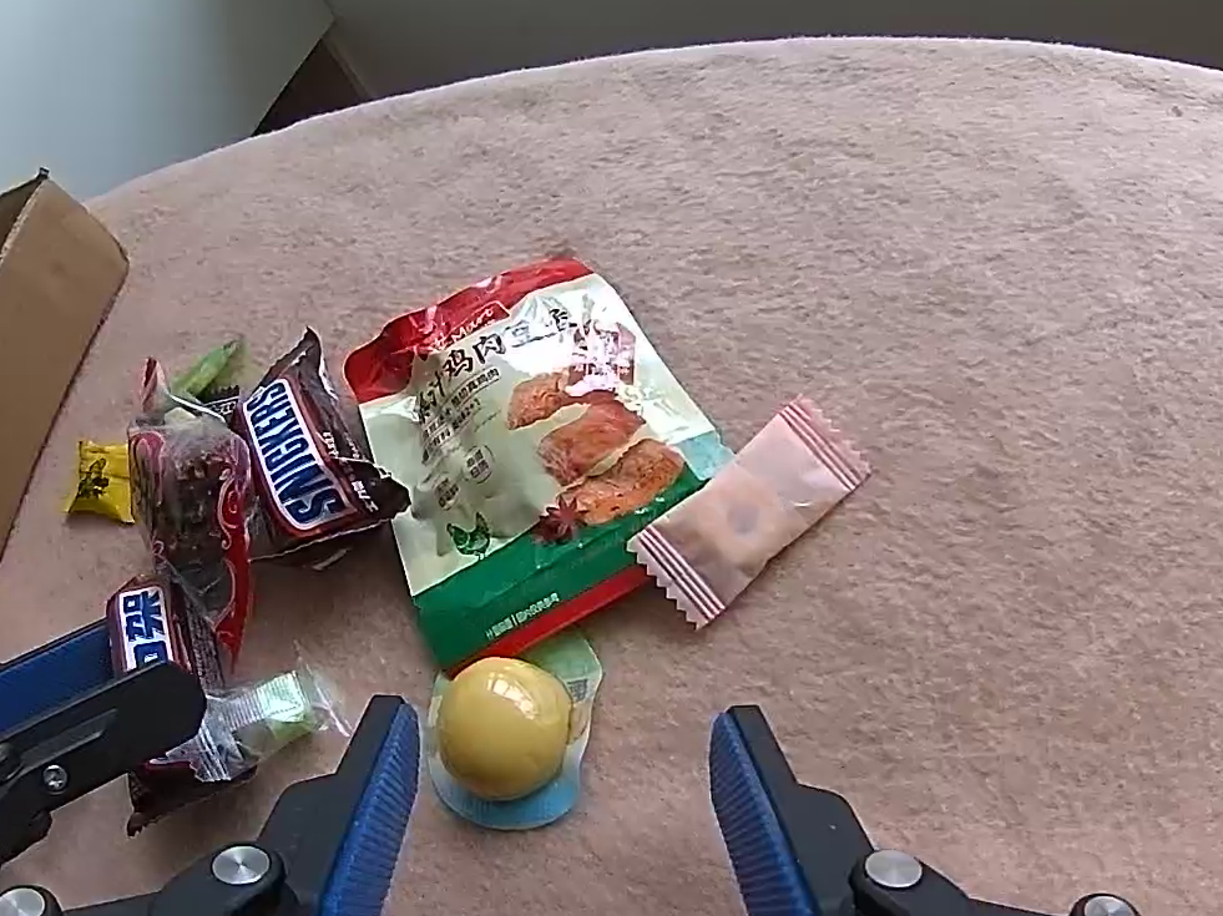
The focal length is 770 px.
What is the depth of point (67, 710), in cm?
13.1
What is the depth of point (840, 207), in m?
0.17
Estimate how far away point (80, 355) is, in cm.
28.1
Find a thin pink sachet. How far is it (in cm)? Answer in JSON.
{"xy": [706, 550], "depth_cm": 14.7}
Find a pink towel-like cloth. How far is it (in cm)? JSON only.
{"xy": [1176, 606], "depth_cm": 11.2}
